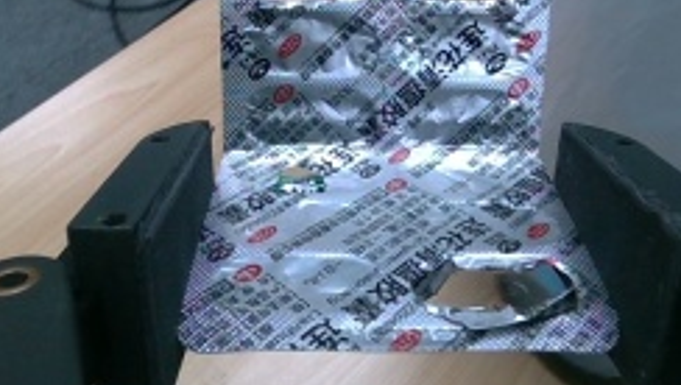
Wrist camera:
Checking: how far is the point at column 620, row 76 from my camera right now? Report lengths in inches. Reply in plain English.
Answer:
The estimated depth of the point at column 620, row 76 from the camera is 6.5 in.
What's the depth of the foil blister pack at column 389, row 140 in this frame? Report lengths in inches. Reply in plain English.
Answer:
The z-distance from the camera to the foil blister pack at column 389, row 140 is 4.5 in.
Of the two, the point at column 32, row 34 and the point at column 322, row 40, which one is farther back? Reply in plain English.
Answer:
Given the point at column 32, row 34 and the point at column 322, row 40, the farther one from the lens is the point at column 32, row 34.
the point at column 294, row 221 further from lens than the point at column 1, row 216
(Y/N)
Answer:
N
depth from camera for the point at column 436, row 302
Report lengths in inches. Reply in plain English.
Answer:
The point at column 436, row 302 is at a depth of 3.5 in.
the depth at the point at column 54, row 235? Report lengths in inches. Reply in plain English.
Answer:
The point at column 54, row 235 sits 15.0 in from the camera.
